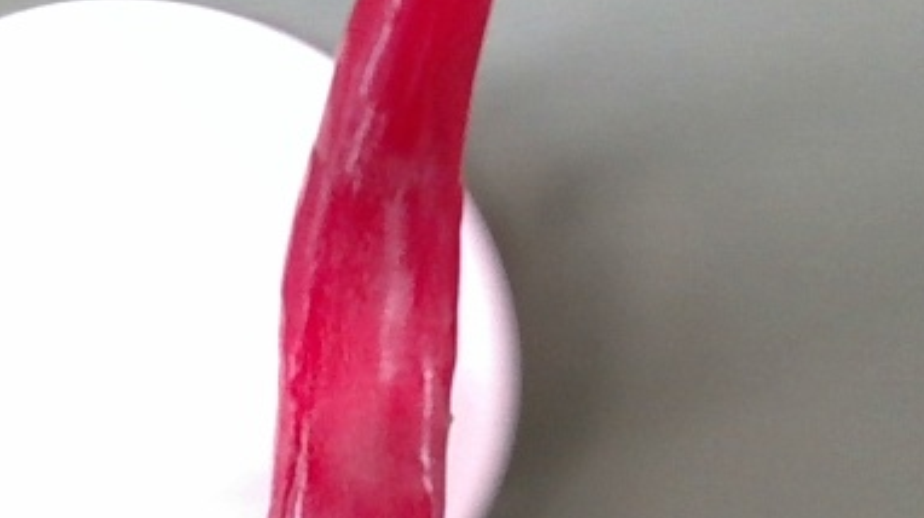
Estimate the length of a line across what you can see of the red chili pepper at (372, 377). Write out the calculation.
Physical size ≈ 2.2 cm
Edges: (281, 369), (449, 384)
Size in pixels = √((449 − 281)² + (384 − 369)²) = 169 px
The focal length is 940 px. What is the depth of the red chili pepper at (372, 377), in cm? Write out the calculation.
Distance from the camera = focal length × physical size ÷ size in pixels = 940 × 2.2 ÷ 169 = 12.2 cm
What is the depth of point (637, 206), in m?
0.267
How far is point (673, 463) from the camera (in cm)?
29.2
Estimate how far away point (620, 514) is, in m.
0.299
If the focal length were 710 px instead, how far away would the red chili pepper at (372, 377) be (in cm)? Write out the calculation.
Distance from the camera = focal length × physical size ÷ size in pixels = 710 × 2.2 ÷ 169 = 9.2 cm
